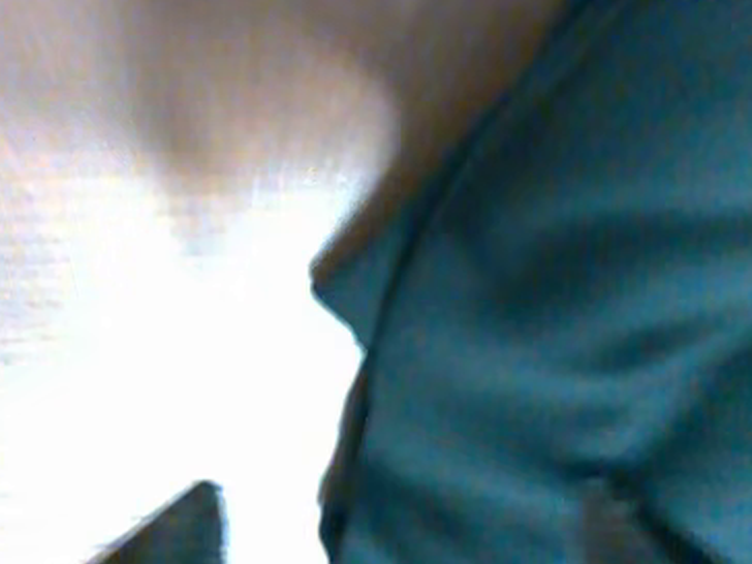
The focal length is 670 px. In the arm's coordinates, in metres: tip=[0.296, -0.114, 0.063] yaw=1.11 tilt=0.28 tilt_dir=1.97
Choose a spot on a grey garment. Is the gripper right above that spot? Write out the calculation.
Grey garment: at (705, 296)
Where the gripper would land: (346, 342)
Offset right in the image: about 0.087 m
Offset up in the image: about 0.011 m
Image right, in the arm's axes = (cos(yaw), sin(yaw)) = (cos(1.11), sin(1.11)) = (0.445, 0.896)
Image up, in the arm's axes = (-sin(yaw), cos(yaw)) = (-0.896, 0.445)
Move = offset right * image right + offset up * image up = 0.087 * (0.445, 0.896) + 0.011 * (-0.896, 0.445) = (0.029, 0.083) m
Target = tip + move = (0.296, -0.114) + (0.029, 0.083) = (0.325, -0.031) m
Length of the move = sqrt(0.029^2 + 0.083^2) = 0.088 m
Lined up (within 0.02 m)? 0.088 >= 0.02, so no
